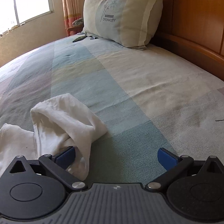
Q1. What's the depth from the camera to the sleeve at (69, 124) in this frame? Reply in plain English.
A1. The sleeve at (69, 124) sits about 14.7 centimetres away.

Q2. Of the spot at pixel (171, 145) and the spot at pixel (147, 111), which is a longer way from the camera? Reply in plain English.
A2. I'd go with the spot at pixel (147, 111).

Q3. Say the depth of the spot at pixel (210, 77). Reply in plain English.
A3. 30.7 centimetres, roughly.

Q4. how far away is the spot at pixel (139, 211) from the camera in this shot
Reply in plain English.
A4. That's 3.8 centimetres.

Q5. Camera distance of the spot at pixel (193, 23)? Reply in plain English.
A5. Somewhere near 32.5 centimetres.

